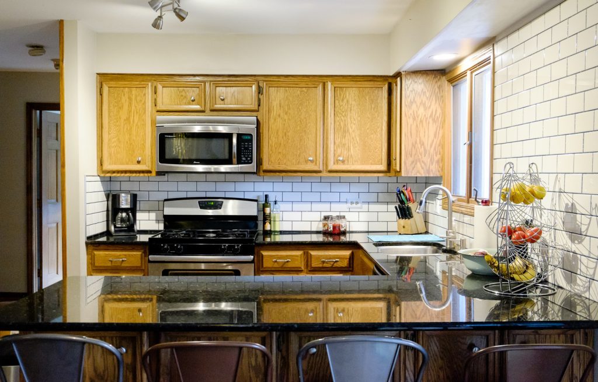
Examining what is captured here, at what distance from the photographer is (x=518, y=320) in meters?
1.57

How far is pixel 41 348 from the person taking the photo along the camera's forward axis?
1.41 metres

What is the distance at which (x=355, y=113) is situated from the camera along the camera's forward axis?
151 inches

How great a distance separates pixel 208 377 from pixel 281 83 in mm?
2762

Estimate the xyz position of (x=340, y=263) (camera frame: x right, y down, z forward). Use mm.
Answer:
(301, 531, 3664)

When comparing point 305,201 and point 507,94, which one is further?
point 305,201

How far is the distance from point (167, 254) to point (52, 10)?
5.91 ft

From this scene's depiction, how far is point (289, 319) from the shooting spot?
1.57 m

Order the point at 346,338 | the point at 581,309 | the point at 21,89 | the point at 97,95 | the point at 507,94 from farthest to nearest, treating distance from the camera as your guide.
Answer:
the point at 21,89, the point at 97,95, the point at 507,94, the point at 581,309, the point at 346,338

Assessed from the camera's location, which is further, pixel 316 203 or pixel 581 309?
pixel 316 203

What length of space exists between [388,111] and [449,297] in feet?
7.23

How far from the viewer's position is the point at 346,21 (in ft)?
11.5

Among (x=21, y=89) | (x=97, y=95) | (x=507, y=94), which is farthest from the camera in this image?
(x=21, y=89)

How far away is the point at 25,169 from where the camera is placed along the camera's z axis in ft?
17.0

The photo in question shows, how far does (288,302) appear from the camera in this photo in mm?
1771

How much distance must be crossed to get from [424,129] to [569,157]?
173 cm

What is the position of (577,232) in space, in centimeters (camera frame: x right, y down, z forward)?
(109, 16, 196)

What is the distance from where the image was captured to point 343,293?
6.25 ft

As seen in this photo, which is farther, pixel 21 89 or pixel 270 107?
pixel 21 89

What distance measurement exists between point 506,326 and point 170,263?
101 inches

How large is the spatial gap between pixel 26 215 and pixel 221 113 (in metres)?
2.75

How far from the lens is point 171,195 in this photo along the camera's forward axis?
4.19m

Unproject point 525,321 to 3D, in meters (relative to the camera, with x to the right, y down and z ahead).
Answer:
(0.70, 0.41, 1.56)
